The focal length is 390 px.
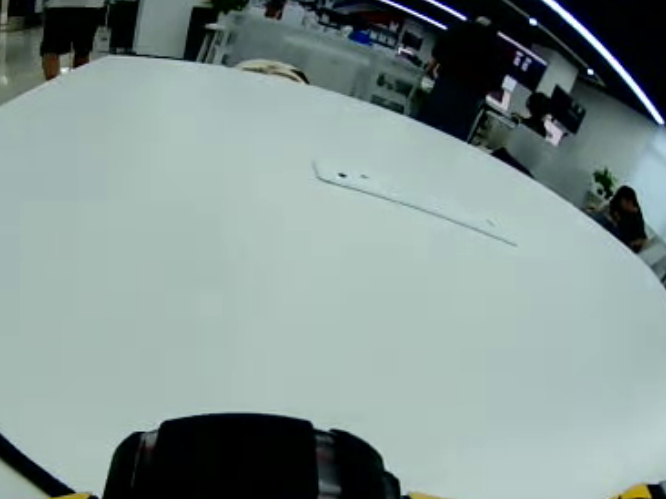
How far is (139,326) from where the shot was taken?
0.179m

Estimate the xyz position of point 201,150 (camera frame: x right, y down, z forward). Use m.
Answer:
(-0.135, -0.110, 0.384)

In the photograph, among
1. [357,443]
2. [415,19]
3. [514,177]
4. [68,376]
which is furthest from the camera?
[415,19]

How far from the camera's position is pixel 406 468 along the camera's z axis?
0.169 meters

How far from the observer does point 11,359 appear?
131 millimetres

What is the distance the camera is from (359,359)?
21.8cm

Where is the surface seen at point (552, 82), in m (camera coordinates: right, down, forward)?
(2.414, -1.904, 3.399)

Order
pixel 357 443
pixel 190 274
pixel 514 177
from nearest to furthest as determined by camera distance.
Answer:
1. pixel 357 443
2. pixel 190 274
3. pixel 514 177

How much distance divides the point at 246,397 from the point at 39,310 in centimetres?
12.4

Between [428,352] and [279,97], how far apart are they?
60.1 cm

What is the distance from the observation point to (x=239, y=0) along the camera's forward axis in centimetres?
263.6

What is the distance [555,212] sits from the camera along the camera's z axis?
35.18 inches

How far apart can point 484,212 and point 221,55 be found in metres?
2.937

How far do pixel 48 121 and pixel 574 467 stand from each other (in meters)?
0.630

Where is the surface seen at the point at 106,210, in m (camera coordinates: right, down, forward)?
(-0.164, -0.036, 0.249)

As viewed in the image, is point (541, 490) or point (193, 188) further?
point (193, 188)

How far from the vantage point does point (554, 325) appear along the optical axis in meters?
0.366

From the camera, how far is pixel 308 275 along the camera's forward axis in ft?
0.871

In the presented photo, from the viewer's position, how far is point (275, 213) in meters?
0.320

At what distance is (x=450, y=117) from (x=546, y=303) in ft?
8.117

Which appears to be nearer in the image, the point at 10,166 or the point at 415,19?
the point at 10,166

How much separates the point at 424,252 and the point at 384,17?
18.538ft

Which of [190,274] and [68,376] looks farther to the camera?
[190,274]
